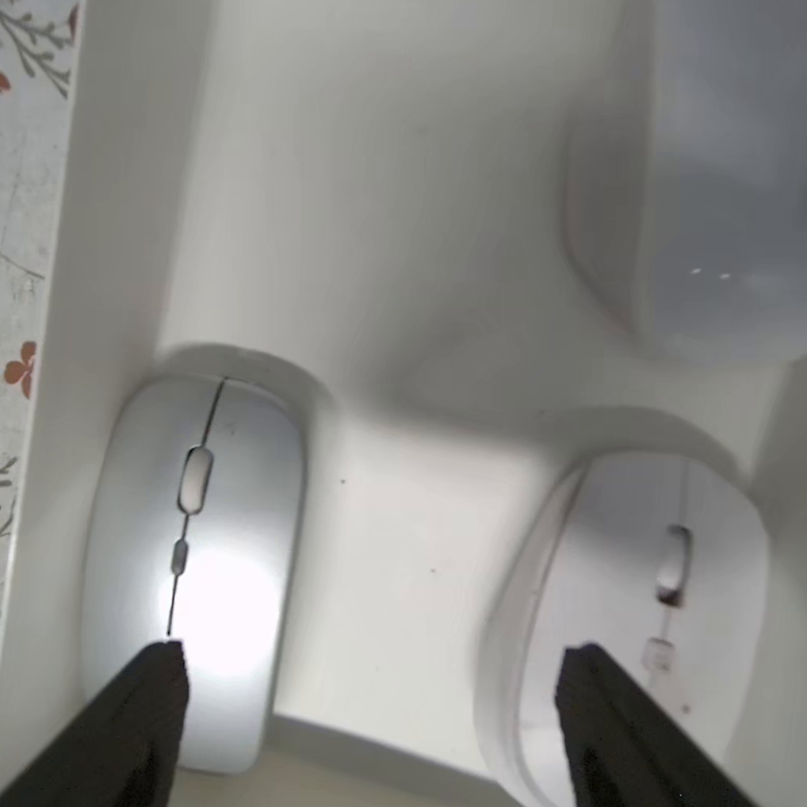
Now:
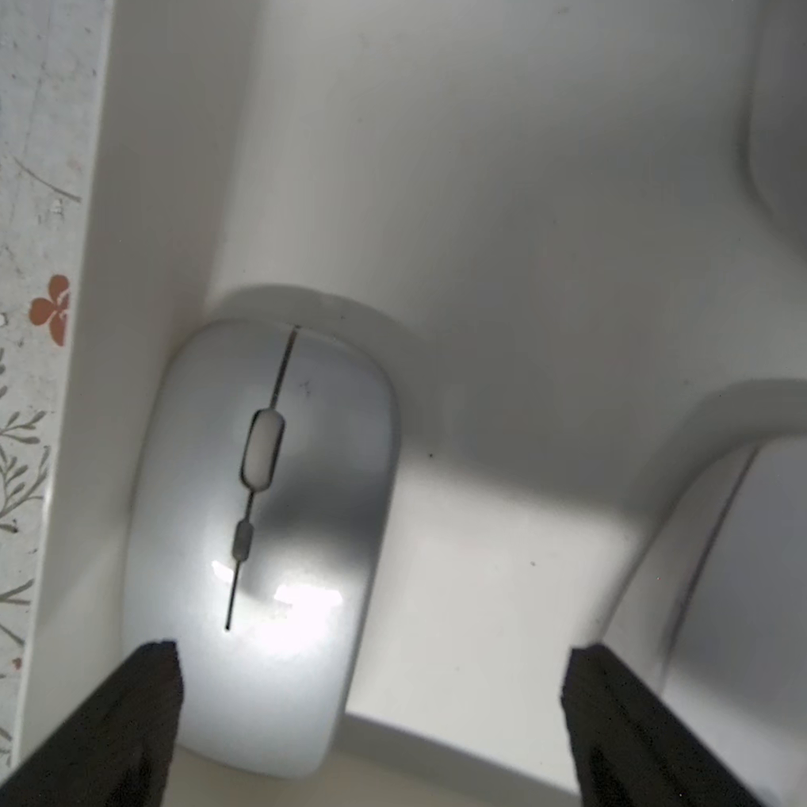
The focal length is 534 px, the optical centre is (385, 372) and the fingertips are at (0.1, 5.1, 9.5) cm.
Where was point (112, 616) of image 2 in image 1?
[71, 638]
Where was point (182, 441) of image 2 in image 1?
[130, 478]
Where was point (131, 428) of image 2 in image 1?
[87, 469]
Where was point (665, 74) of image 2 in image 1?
[499, 172]
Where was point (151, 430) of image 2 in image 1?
[105, 470]
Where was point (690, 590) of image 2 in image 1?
[543, 582]
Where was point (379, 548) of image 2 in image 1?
[295, 562]
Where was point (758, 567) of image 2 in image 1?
[591, 560]
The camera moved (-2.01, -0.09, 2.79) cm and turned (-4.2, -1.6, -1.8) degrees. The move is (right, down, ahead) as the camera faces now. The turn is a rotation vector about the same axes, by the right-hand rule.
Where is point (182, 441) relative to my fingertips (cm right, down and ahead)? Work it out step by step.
Same point in image 1: (130, 478)
Lens distortion: small
Corrected for the turn = (130, 478) rotated by (4.2, 1.6, 1.8) degrees = (148, 429)
Disparity in x = 148 - 182 = -34 px
Pixels from centre = 148 - 385 = -237 px
Depth = (focal length * move right - pixels from centre * move ahead) / disparity = (534 * (-2.01) - (-237) * 2.79) / (-34) = (-1073.34 - (-661.23)) / (-34) = -412.11 / (-34) = 12.1 cm
Right of the camera ~ -4.6 cm
Down from the camera ~ 1.4 cm
From the fingertips = (right, down, depth) - fingertips = (-4.6, 1.4, 12.1) - (0.1, 5.1, 9.5) = (-4.7, -3.7, 2.6) cm
Would the fingertips close on that exact spot? no
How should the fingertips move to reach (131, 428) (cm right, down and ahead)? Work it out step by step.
Same point in image 1: (87, 469)
Lens distortion: small
Corrected for the turn = (87, 469) rotated by (4.2, 1.6, 1.8) degrees = (107, 419)
Disparity in x = 107 - 131 = -24 px
Pixels from centre = 107 - 385 = -278 px
Depth = (focal length * move right - pixels from centre * move ahead) / disparity = (534 * (-2.01) - (-278) * 2.79) / (-24) = (-1073.34 - (-775.62)) / (-24) = -297.72 / (-24) = 12.4 cm
Right of the camera = (x - centre x) * depth / focal length = (131 - 385) * 12.4 / 534 = -5.9 cm
Down from the camera = (y - centre y) * depth / focal length = (428 - 372) * 12.4 / 534 = 1.3 cm
From the fingertips = (right, down, depth) - fingertips = (-5.9, 1.3, 12.4) - (0.1, 5.1, 9.5) = (-6.0, -3.8, 2.9) cm
Would the fingertips close on that exact spot? no
